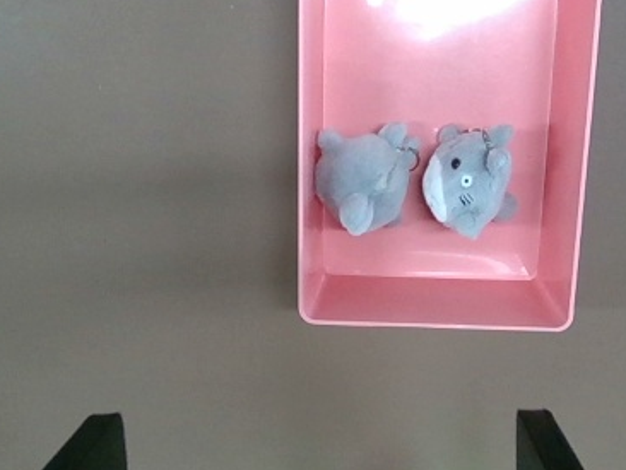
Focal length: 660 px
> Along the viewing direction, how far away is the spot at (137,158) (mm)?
675 mm.
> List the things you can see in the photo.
There are two grey plush toys, a pink bin, and two dark gripper tips at the bottom edge.
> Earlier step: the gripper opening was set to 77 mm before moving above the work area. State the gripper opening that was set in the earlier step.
The gripper opening was set to 77 mm.
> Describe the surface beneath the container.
The container rests on a plain, smooth grey-brown surface.
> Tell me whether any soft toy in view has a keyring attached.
Yes, a soft toy in view has a keyring attached.
